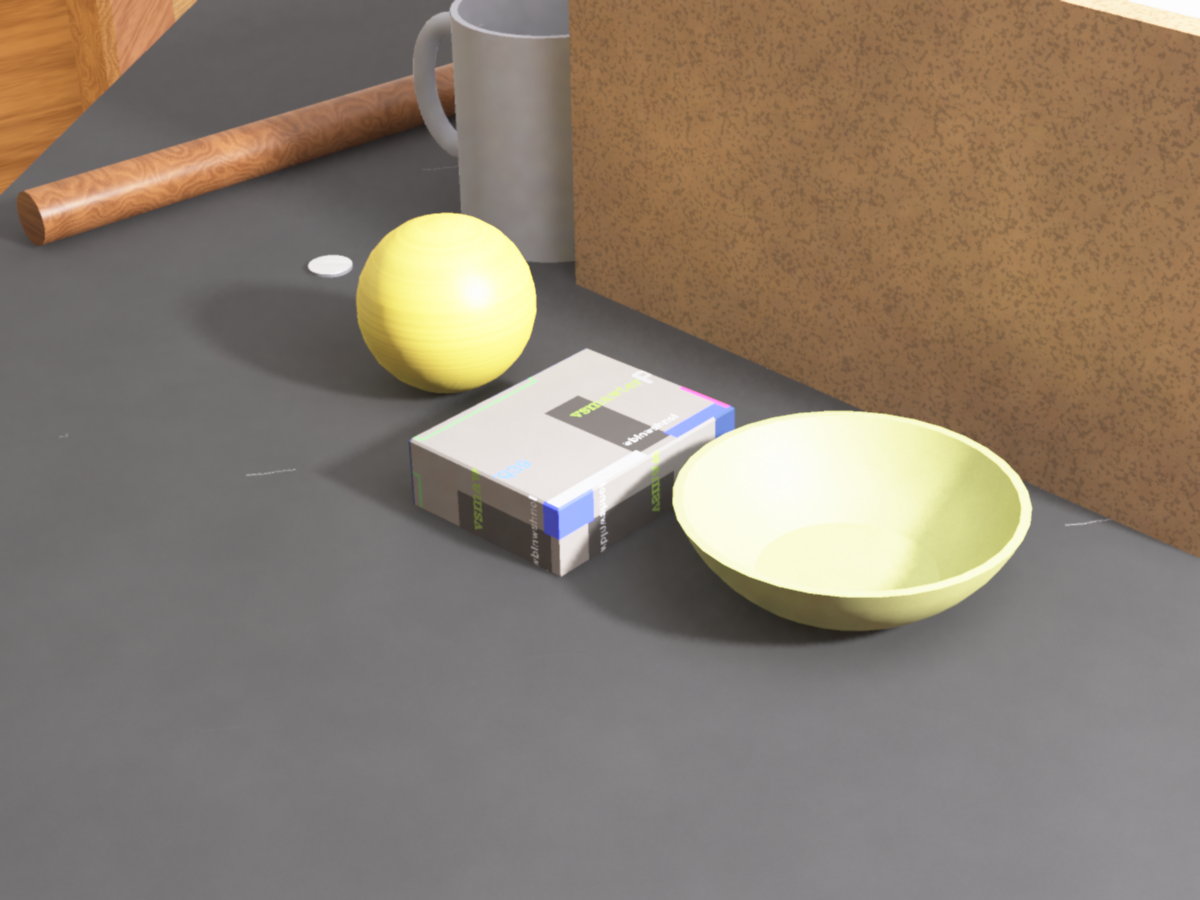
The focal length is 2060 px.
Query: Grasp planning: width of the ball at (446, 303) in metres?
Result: 0.065
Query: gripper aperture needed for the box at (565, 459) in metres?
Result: 0.098
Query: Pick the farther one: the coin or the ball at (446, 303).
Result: coin
